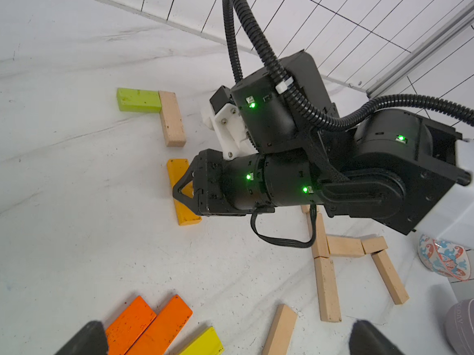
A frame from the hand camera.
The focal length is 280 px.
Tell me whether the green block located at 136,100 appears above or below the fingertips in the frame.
above
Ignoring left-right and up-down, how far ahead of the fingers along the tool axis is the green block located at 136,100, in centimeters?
34.6 cm
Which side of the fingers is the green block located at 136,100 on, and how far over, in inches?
4.9 in left
